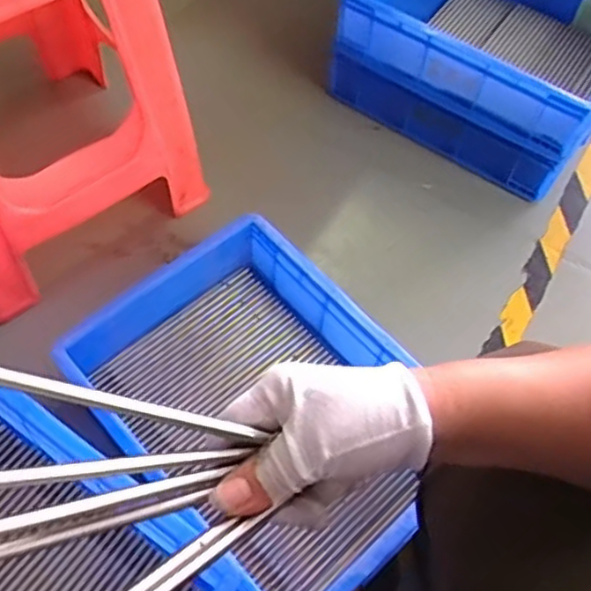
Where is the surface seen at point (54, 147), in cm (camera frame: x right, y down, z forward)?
(-41.4, -25.4, 119.2)

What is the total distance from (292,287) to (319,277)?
0.071 metres

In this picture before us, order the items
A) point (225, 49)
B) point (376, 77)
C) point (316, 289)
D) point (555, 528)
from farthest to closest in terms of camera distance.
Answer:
point (225, 49)
point (376, 77)
point (316, 289)
point (555, 528)

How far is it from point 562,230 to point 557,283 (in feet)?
0.279

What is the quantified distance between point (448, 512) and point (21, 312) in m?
0.643

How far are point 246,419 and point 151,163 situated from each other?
60.7cm

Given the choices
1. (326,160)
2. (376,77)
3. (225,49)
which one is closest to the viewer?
(376,77)

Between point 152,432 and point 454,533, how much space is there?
1.425 feet

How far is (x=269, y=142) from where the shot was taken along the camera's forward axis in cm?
119.6

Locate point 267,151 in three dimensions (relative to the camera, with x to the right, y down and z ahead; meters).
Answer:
(-0.049, -0.252, 1.202)

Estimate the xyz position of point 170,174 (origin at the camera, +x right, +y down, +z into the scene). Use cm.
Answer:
(-16.7, -16.1, 92.5)

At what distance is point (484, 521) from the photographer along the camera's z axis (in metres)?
0.461

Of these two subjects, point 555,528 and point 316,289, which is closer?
point 555,528

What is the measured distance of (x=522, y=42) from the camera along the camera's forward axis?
1.086 m

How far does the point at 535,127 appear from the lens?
935 mm

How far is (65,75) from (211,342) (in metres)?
0.528

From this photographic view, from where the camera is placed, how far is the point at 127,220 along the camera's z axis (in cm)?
99.0

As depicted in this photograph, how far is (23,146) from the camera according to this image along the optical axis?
118.7cm

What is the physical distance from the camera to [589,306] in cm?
96.3

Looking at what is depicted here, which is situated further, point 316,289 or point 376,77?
point 376,77

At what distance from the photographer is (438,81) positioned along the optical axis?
0.976 metres

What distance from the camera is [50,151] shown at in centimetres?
119.8

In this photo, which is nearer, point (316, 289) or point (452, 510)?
point (452, 510)
